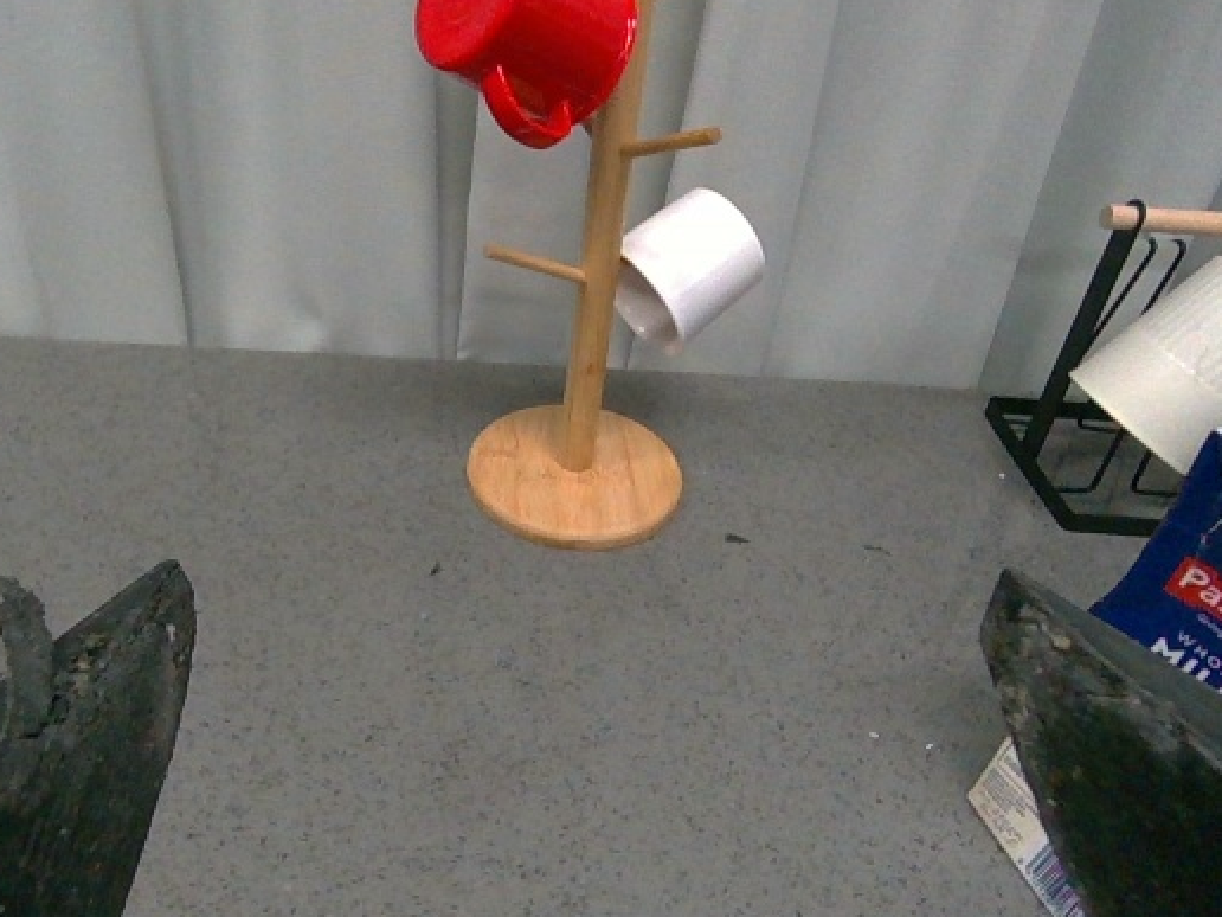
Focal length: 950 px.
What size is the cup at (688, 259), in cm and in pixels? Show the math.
Real size ≈ 9.2 cm
Edge pixels: (623, 319), (741, 213)
Size in pixels = √((741 - 623)² + (319 - 213)²) = 159 px
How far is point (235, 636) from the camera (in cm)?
46.1
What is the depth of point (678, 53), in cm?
57.2
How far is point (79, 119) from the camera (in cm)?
59.8
